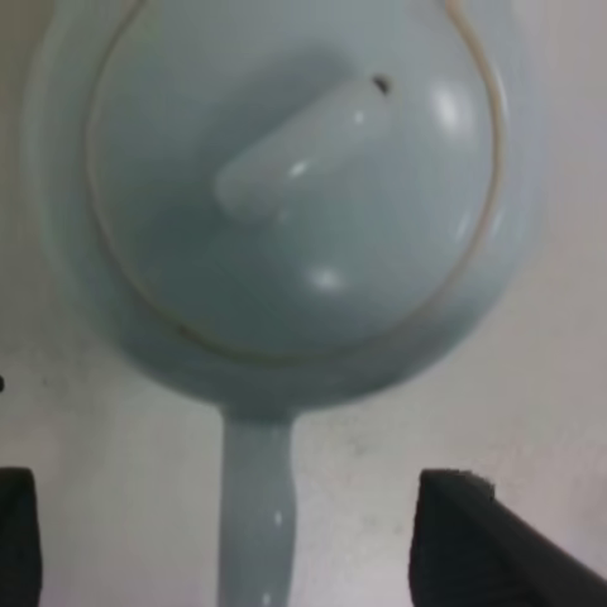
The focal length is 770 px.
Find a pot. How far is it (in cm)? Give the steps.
Location: (256, 519)
Opposite edges: (75, 303), (493, 303)
Span in pixels = 493 − 75 = 418 px
Physical span ≈ 8.9 cm
Distance from the camera = focal length × physical span ÷ span in pixels = 770 × 8.9 ÷ 418 = 16.4 cm
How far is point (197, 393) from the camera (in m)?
0.168
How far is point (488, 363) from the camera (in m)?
0.168
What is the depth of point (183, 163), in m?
0.157
